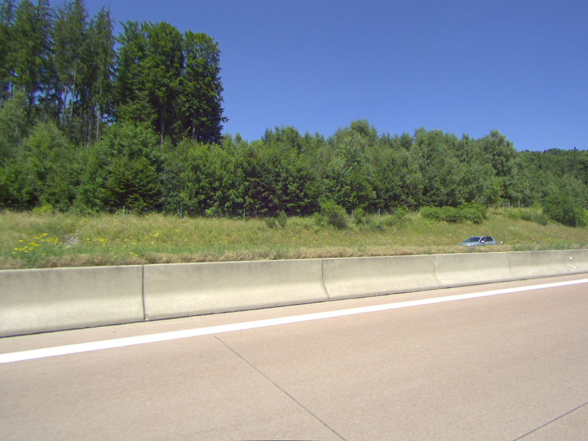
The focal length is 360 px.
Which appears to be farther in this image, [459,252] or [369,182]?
[369,182]

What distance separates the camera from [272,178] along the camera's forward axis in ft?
148

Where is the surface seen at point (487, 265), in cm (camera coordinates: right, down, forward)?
(566, 126, 1077)

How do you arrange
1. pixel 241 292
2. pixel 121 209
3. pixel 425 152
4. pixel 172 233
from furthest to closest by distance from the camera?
pixel 425 152 → pixel 121 209 → pixel 172 233 → pixel 241 292

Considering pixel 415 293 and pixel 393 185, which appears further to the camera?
pixel 393 185

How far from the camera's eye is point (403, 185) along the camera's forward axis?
5896cm

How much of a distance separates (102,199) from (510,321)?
3581 centimetres

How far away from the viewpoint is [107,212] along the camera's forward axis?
111ft

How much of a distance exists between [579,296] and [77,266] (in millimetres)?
10041

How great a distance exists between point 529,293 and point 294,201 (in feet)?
123

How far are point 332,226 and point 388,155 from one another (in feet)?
82.6

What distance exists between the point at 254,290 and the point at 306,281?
1220 mm

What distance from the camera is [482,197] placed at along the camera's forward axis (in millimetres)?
66058

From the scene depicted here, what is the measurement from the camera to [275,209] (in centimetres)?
4224

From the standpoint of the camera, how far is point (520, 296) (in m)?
8.02

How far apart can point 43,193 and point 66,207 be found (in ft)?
8.20

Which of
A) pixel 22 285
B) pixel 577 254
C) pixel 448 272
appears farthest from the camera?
pixel 577 254

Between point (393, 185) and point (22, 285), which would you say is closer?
point (22, 285)

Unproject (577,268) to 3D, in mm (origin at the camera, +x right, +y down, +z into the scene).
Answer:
(10253, 1653, 13450)

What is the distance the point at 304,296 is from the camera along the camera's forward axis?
7.05 metres

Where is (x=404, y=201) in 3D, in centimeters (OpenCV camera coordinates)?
(1762, -284, 5834)

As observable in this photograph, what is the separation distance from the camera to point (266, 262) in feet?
22.3

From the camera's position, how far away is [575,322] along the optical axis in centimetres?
590
